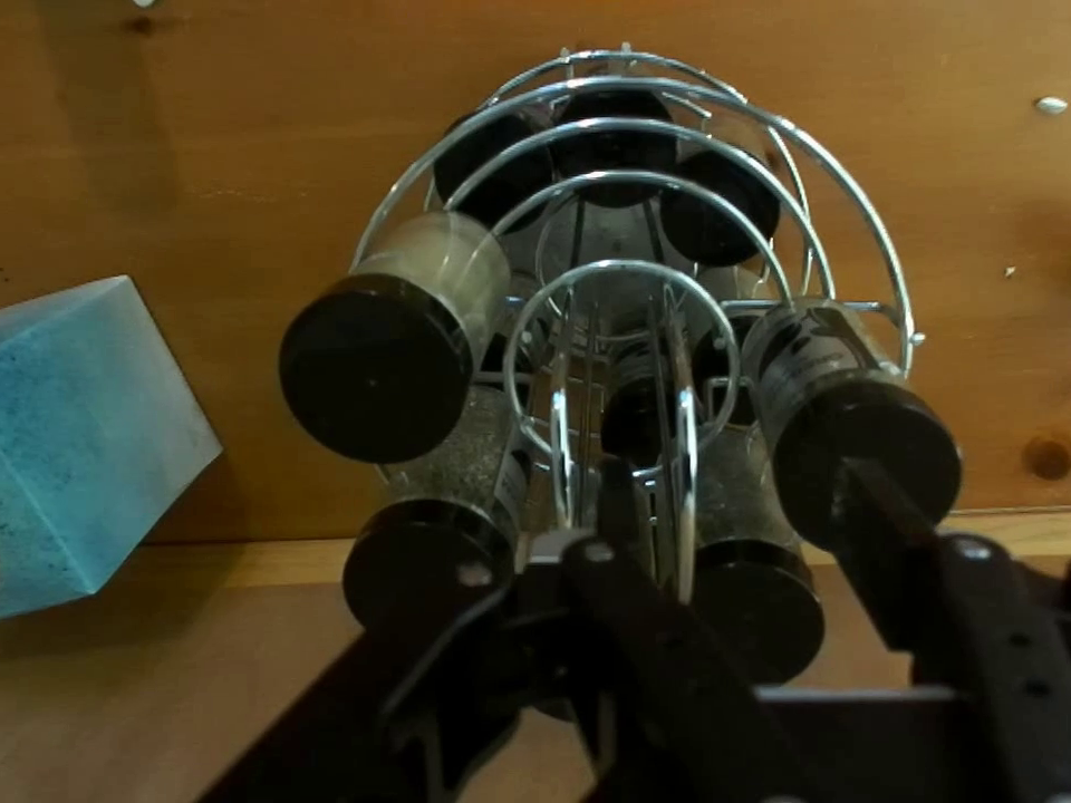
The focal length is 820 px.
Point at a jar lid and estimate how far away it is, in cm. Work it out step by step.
Pixel: (375, 355)
Edges: (318, 299), (438, 443)
Size in pixels = sqrt((438 - 318)**2 + (443 - 299)**2) = 187 px
Real size ~ 4.2 cm
Distance = focal length * real size / size in pixels = 820 * 4.2 / 187 = 18.4 cm
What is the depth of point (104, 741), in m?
0.35
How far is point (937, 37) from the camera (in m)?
0.36
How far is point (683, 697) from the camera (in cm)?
8.7
